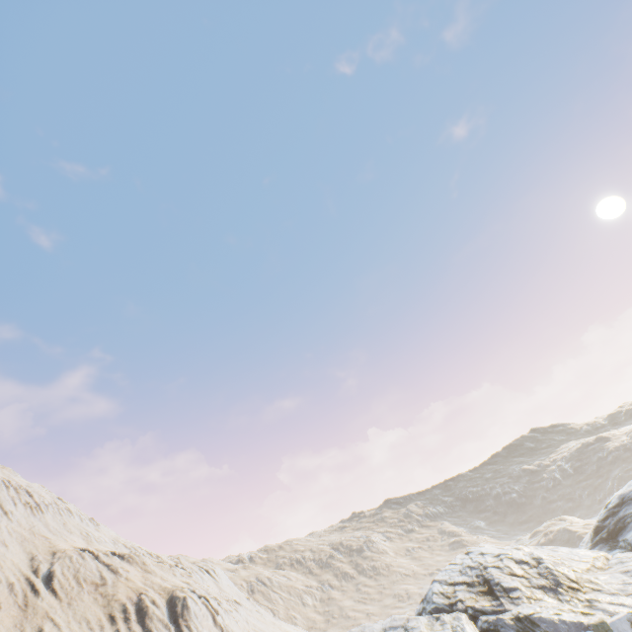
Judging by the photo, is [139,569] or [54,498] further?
[54,498]

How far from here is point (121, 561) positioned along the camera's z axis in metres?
43.2

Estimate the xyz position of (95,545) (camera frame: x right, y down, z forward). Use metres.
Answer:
(-34.44, 35.83, 49.31)

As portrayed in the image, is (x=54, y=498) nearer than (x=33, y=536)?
No

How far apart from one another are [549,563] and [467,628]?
10.2 metres

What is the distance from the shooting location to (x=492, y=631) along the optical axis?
17.3m

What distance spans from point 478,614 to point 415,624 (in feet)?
15.2

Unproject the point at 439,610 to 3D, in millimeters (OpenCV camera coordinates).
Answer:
(8077, 19210, 20594)

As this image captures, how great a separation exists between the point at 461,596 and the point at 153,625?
30.0 meters

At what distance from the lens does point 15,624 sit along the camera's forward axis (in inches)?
1131

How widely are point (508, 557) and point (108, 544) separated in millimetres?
60997

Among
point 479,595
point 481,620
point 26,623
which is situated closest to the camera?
point 481,620

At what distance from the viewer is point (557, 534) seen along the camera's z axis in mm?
71812

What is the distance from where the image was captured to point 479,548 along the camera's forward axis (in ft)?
93.0

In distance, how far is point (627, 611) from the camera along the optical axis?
1420 cm

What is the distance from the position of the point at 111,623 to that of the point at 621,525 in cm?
4960

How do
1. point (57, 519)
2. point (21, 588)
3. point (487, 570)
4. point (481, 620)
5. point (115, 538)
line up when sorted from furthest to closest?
point (115, 538), point (57, 519), point (21, 588), point (487, 570), point (481, 620)

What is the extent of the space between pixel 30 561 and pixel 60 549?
3618mm

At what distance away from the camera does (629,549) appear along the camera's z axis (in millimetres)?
25312

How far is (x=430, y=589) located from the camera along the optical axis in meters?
24.0

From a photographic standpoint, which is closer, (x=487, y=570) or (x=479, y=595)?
(x=479, y=595)

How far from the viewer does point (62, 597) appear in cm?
3328

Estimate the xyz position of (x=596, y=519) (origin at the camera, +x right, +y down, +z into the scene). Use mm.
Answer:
(28783, 20892, 32375)
